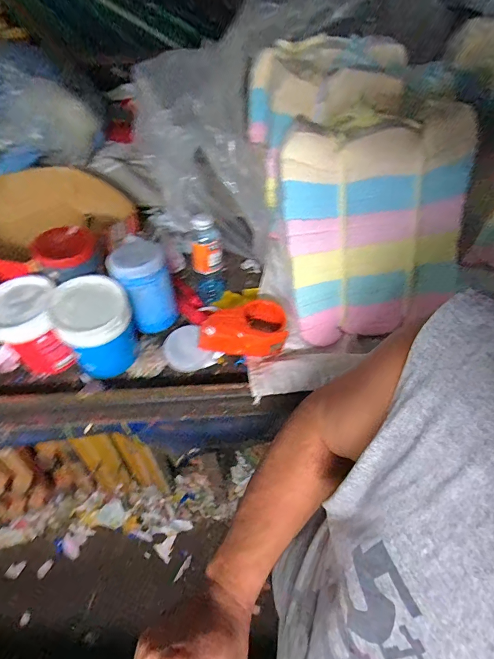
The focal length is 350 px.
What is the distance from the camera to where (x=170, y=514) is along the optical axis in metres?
1.288

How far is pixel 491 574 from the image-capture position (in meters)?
0.184

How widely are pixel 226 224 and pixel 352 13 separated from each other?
1.792ft

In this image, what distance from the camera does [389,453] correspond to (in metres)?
0.248

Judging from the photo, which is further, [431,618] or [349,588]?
[349,588]

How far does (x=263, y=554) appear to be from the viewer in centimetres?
36.3

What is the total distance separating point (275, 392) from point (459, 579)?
0.372 m

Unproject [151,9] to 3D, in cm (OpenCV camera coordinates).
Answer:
(-39.2, -131.4, 144.3)

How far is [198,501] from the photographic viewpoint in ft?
4.293

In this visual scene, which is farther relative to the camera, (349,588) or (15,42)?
(15,42)

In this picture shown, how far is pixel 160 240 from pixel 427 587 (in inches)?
27.32

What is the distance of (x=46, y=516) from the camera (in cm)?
129.1

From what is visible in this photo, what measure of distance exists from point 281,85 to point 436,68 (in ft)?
0.934

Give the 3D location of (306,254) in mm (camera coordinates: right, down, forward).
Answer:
(98, -123, 575)

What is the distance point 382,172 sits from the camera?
53.8cm

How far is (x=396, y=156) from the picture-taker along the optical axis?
51.9 centimetres

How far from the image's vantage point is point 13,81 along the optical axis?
90.3 cm

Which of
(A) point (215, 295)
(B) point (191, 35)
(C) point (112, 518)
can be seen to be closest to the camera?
(A) point (215, 295)

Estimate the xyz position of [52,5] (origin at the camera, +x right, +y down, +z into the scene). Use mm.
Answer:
(-814, -1354, 1467)

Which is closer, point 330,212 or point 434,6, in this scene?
point 330,212

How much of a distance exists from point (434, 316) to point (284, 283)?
488 millimetres

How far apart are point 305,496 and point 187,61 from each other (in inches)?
29.69

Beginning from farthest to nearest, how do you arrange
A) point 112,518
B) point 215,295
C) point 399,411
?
point 112,518 > point 215,295 > point 399,411
